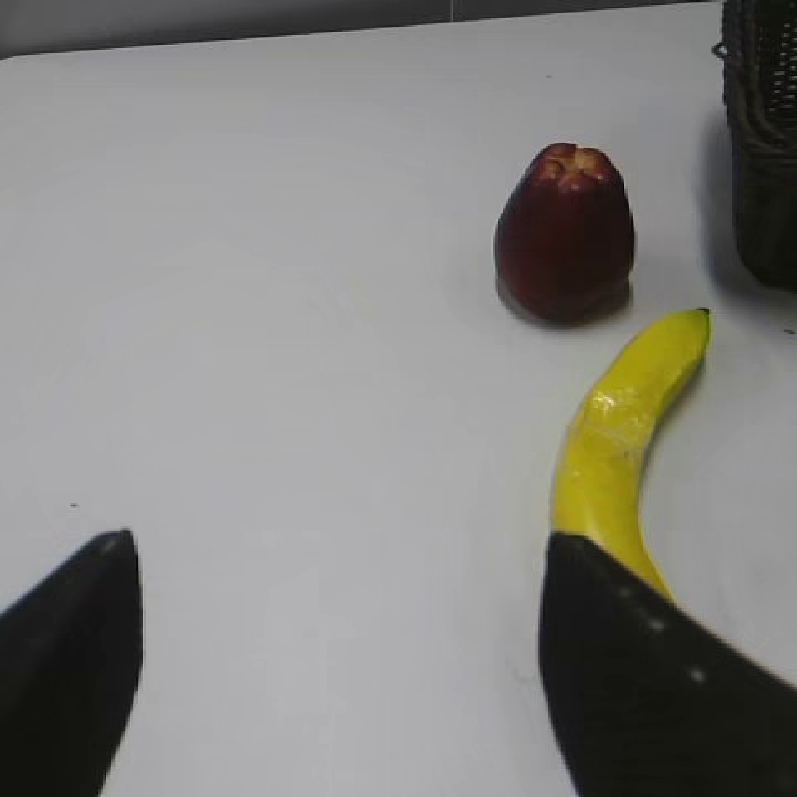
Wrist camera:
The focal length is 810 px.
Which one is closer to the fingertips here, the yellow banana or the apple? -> The yellow banana
